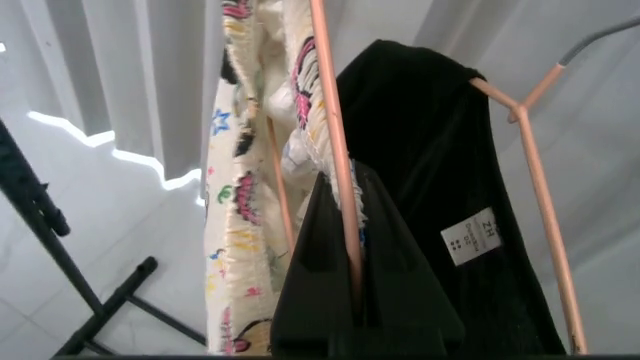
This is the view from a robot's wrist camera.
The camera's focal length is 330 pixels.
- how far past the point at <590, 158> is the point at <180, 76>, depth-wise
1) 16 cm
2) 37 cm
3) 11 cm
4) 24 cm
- 2
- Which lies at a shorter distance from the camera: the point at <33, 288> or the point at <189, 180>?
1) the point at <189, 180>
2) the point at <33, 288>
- 2
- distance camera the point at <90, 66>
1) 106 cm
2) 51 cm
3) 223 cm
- 1
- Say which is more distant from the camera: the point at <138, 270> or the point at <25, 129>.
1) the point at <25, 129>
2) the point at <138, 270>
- 1
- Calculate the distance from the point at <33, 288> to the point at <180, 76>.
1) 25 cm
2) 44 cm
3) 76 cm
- 3
